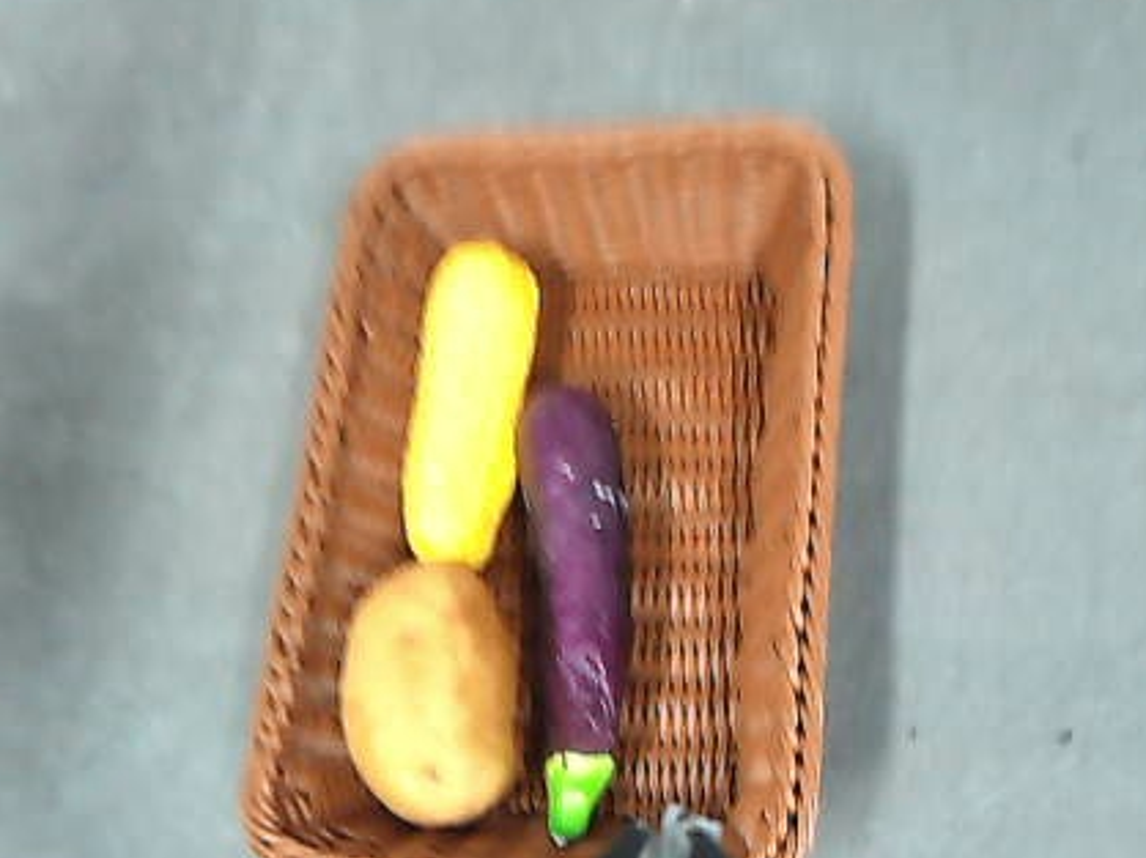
(1) After turning the picture upside down, would the eggplant end up nearer the top edge than the corn?
(1) yes (2) no
Solution: 1
(2) Turn the image a quarter turn anticlockwise: which of the potato or the corn is then nearer the left-hand edge?
(1) the corn (2) the potato
Solution: 1
